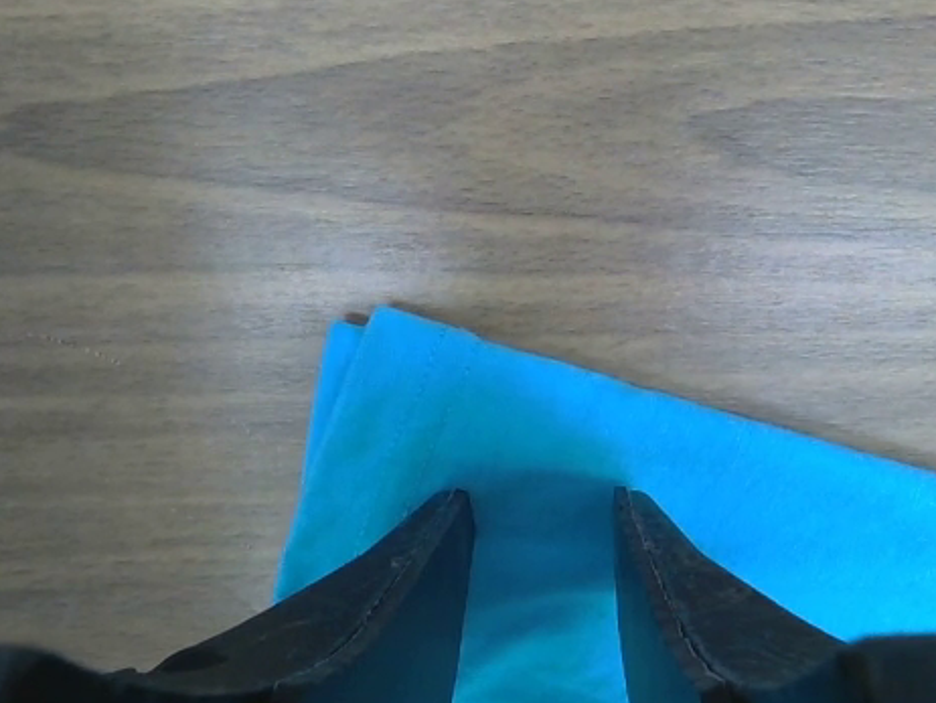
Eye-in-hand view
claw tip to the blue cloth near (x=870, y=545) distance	2.7 in
